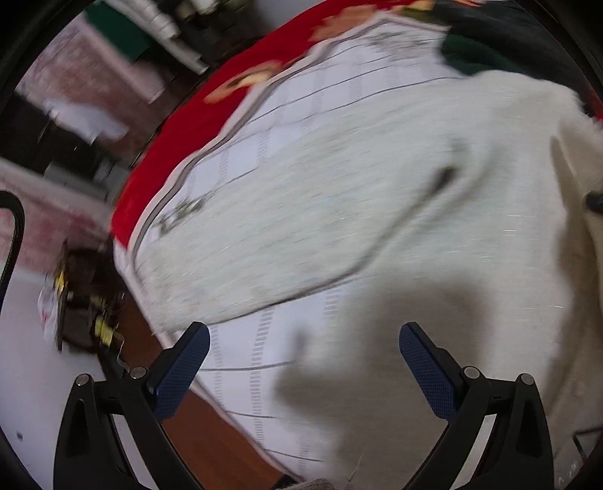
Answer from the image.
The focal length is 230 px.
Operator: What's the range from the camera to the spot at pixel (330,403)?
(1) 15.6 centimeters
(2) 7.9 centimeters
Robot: 1
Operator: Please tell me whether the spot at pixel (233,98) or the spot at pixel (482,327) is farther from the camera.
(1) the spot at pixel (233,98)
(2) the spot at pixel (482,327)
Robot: 1
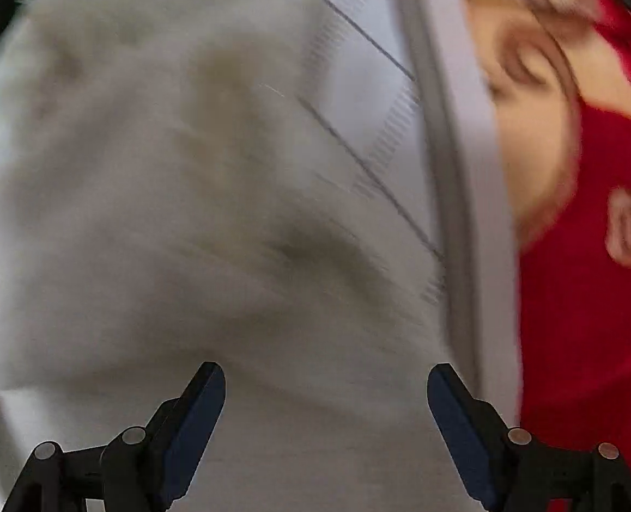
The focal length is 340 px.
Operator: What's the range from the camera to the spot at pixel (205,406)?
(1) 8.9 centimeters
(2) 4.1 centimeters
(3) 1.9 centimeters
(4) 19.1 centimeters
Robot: 1
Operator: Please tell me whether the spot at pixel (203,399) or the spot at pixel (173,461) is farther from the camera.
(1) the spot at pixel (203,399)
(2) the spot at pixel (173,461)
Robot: 1
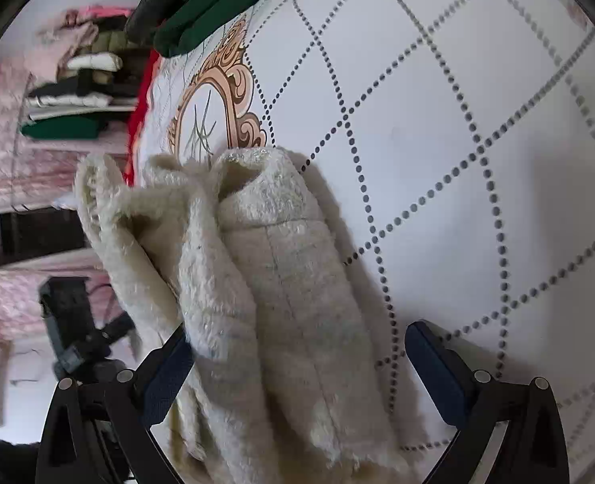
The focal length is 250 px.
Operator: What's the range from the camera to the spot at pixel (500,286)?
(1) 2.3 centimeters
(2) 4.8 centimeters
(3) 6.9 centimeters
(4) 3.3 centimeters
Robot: 3
